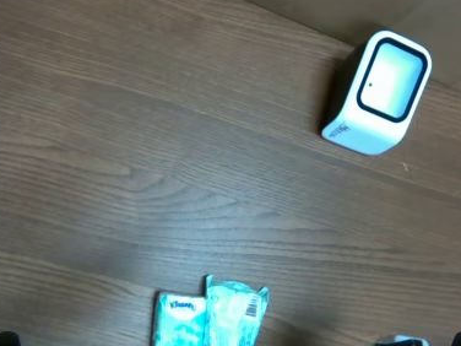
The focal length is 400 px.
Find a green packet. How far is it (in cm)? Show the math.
Pixel: (180, 315)
Endpoints: (155, 328), (203, 332)
Span in pixels = √((203 - 155)² + (332 - 328)²) = 48 px
Real span ≈ 5.0 cm
Distance = focal length · real span / span in pixels = 400 · 5.0 / 48 = 41.7 cm
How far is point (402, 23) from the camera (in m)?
0.485
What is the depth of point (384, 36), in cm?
45.0
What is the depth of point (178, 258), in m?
0.454
